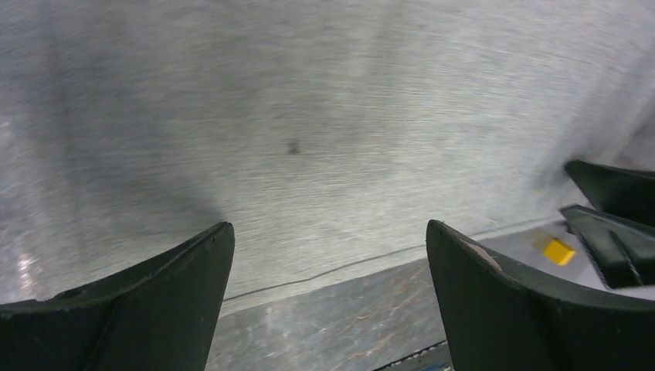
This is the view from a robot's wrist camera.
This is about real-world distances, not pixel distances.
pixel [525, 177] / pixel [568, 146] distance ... 2.2 inches
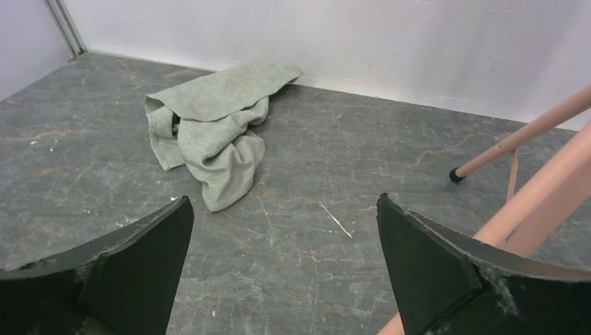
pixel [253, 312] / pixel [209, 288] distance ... 2.3 inches
